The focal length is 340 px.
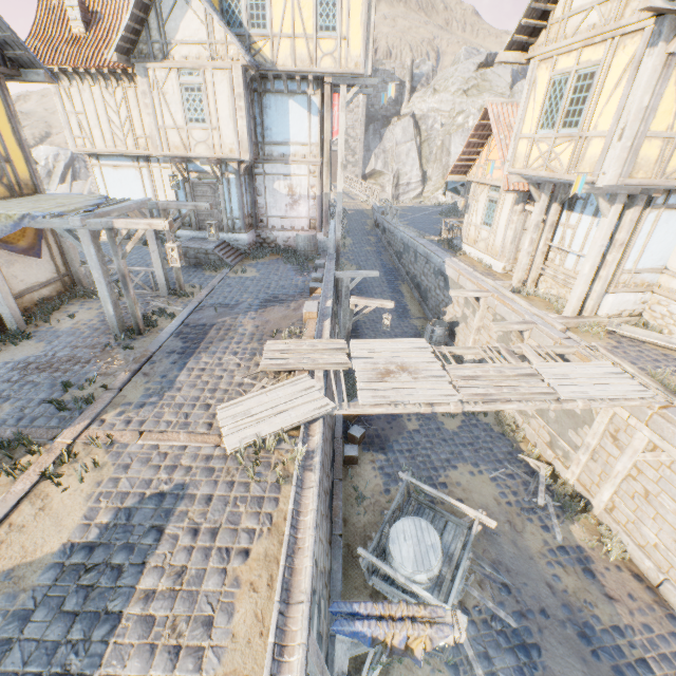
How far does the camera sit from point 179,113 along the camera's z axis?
13.1 meters

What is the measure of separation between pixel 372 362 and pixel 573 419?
19.5ft

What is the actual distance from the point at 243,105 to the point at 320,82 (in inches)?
125

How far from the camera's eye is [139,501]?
493 cm

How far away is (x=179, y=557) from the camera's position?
14.1 feet

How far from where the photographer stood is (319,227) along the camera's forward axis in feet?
52.5

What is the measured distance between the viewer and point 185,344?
8.73 metres

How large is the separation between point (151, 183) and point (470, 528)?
61.2ft

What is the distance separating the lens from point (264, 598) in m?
3.93

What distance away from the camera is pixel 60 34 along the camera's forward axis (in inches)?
540

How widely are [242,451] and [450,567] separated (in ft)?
15.2

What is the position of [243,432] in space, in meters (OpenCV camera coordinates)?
(-1.69, 1.69, 6.04)

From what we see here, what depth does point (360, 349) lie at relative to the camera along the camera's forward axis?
829 centimetres

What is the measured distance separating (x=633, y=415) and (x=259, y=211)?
1516 centimetres

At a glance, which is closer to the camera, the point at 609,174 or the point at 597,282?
the point at 609,174

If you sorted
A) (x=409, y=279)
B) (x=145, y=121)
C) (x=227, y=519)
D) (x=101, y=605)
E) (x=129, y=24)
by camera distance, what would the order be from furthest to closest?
(x=409, y=279)
(x=145, y=121)
(x=129, y=24)
(x=227, y=519)
(x=101, y=605)

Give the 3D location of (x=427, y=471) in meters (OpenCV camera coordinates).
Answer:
(2.51, 3.76, 9.51)

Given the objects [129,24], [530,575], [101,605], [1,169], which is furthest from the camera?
[129,24]

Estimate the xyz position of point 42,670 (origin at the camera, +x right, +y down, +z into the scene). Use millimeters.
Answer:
(-2919, 3284, 3342)

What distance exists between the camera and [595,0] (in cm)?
783

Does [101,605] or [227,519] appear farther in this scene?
[227,519]

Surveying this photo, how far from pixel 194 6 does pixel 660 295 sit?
17890 mm

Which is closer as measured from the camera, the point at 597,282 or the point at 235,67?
the point at 597,282
